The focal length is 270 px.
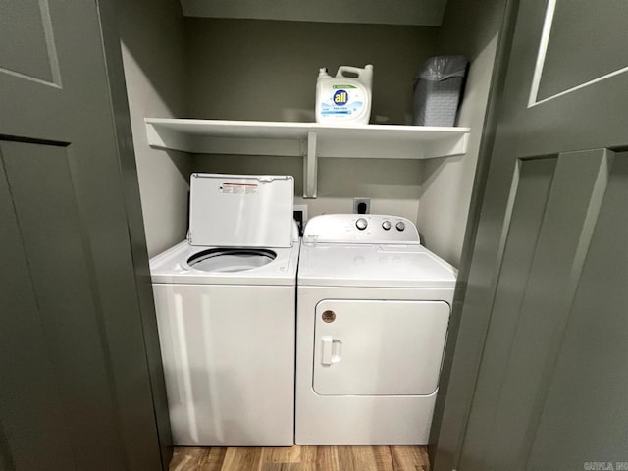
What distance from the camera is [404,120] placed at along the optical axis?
6.41 feet

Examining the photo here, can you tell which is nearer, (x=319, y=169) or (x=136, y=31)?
(x=136, y=31)

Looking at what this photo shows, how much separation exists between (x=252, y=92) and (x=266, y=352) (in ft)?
5.57

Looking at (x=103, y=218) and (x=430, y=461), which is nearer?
(x=103, y=218)

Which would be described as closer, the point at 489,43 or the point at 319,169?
the point at 489,43

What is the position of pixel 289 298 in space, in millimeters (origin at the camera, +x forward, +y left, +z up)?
(1222, 109, -287)

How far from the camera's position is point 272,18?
1.78 m

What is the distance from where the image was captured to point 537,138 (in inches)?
29.1

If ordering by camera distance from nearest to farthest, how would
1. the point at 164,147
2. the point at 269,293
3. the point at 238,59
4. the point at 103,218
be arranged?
the point at 103,218 < the point at 269,293 < the point at 164,147 < the point at 238,59

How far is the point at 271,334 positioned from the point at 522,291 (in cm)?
99

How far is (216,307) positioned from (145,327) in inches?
11.1

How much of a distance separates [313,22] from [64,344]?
212 centimetres

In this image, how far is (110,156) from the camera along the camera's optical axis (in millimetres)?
873

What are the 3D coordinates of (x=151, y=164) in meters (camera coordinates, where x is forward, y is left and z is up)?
(1.40, 0.84, 0.37)

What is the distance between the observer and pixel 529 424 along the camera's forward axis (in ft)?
2.37

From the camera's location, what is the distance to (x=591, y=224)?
1.93 ft

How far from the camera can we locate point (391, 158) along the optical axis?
6.43ft

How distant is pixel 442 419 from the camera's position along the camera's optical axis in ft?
4.15

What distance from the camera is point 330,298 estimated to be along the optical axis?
1225 millimetres

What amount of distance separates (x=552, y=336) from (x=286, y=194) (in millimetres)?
1410

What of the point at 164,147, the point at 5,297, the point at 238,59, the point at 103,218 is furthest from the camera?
the point at 238,59

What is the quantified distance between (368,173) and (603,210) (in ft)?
4.95

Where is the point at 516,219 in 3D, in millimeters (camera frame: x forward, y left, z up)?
(817, -616, 49)
